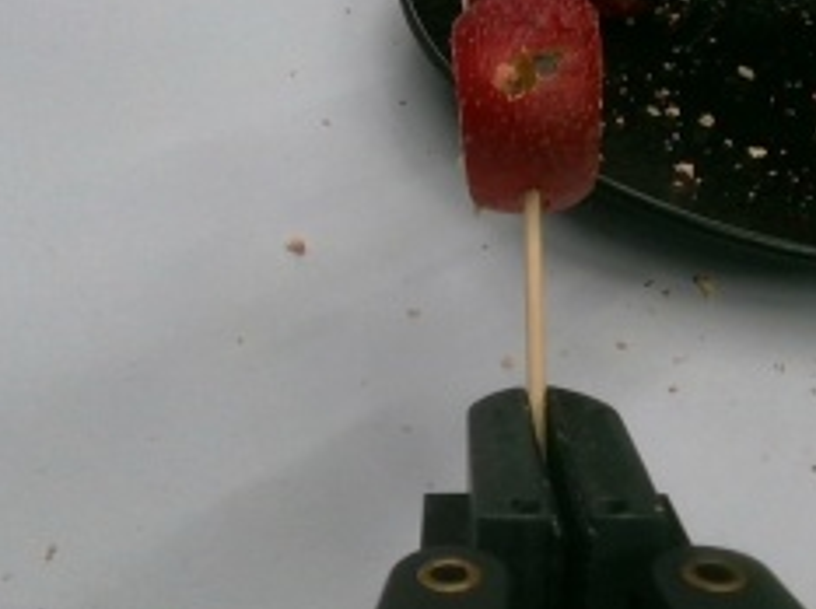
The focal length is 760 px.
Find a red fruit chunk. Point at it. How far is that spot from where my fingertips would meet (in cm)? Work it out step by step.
Where the fingertips would meet: pixel (524, 460), depth: about 11.4 cm
Red fruit chunk: pixel (527, 47), depth: about 8.4 cm
Ahead = object depth - fingertip depth = 8.4 - 11.4 = -3.0 cm
Right of the fingertips: about -0.2 cm
Down from the fingertips: about -4.8 cm
Distance = sqrt(ahead^2 + right^2 + down^2) = sqrt((-3.0)^2 + (-0.2)^2 + (-4.8)^2) = 5.7 cm
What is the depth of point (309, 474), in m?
0.143
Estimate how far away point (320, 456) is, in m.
0.145
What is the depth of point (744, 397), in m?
0.166
